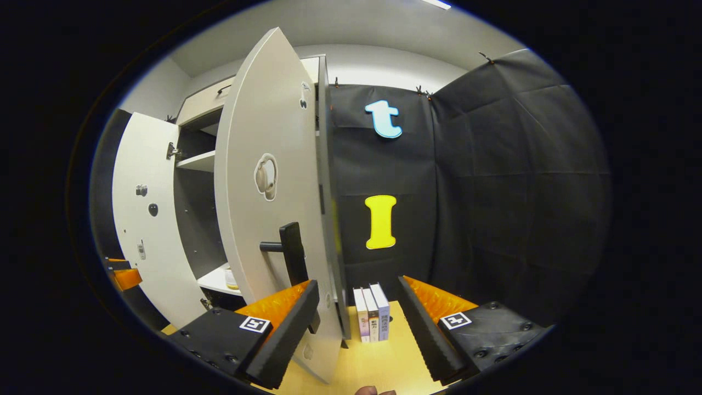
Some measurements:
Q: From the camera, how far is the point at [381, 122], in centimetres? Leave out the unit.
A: 89.6
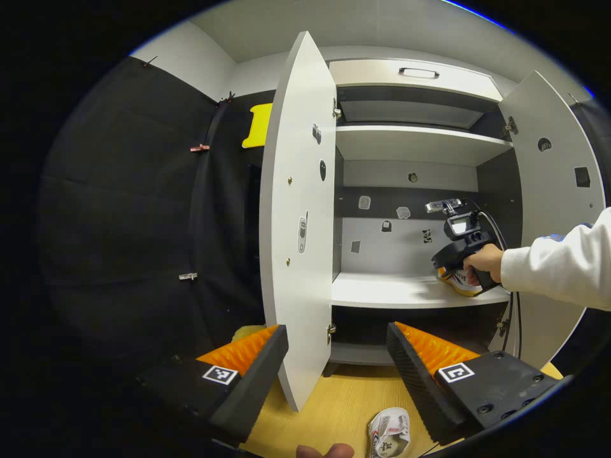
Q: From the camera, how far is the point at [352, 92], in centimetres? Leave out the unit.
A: 45.7
